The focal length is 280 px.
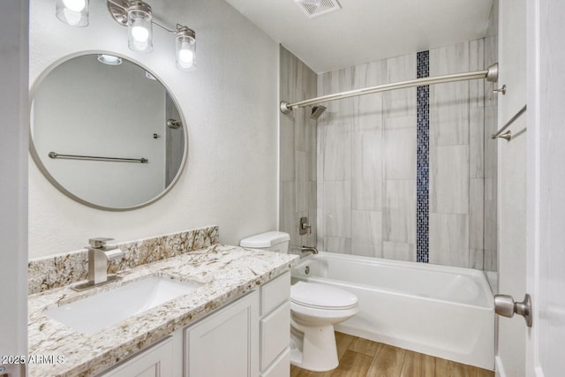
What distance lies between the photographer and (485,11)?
6.79ft

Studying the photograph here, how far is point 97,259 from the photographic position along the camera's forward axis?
1095 mm

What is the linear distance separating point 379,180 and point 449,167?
0.64 meters

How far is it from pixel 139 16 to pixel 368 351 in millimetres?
2492

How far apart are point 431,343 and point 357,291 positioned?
1.94 ft

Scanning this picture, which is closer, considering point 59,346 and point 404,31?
point 59,346

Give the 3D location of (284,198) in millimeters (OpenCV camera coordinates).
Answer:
(20, 90, 2607)

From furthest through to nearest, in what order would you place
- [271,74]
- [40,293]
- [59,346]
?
[271,74] > [40,293] > [59,346]

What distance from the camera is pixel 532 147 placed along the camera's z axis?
584 millimetres

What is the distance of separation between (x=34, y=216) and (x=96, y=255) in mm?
250

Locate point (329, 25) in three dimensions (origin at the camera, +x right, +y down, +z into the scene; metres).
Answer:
(0.38, -1.31, 2.25)

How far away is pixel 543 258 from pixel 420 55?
2.77m

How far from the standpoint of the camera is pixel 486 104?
7.81ft

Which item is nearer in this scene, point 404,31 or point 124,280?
point 124,280

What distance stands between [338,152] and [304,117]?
55 centimetres

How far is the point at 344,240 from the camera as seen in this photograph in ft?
10.1

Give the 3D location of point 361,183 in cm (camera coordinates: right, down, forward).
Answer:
(84, -6, 299)

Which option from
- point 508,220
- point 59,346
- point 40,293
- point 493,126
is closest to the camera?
point 59,346

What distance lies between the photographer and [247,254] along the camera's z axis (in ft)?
5.10

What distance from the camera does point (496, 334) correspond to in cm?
182

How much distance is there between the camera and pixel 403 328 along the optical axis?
6.92 feet

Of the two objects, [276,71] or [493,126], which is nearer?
[493,126]

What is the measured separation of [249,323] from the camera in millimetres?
1183
